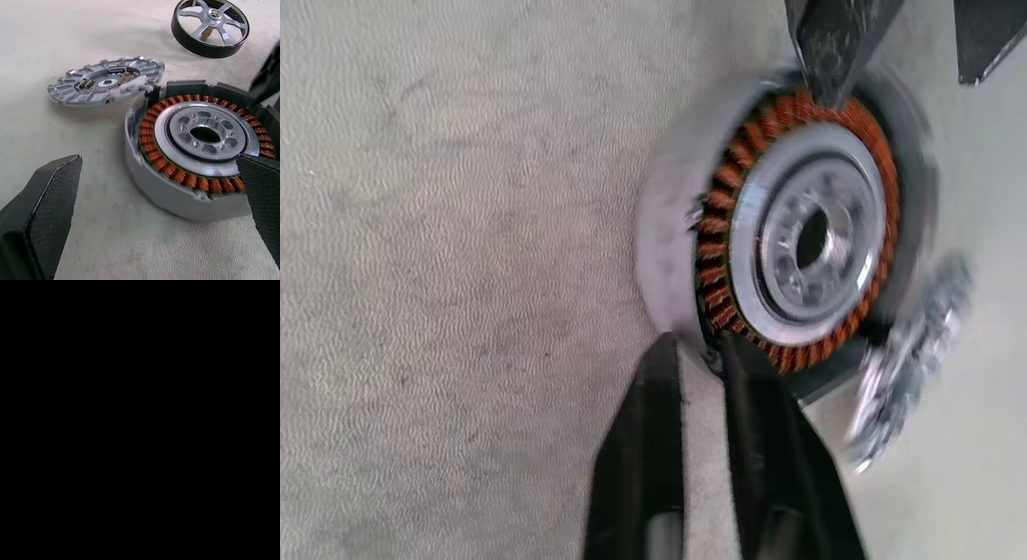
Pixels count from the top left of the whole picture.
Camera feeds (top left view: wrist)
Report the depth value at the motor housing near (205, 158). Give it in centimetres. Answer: Its depth is about 10.6 centimetres.
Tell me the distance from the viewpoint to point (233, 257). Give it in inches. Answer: Maybe 3.7 inches.
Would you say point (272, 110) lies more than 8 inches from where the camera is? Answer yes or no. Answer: No
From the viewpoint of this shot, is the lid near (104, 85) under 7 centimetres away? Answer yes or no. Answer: No
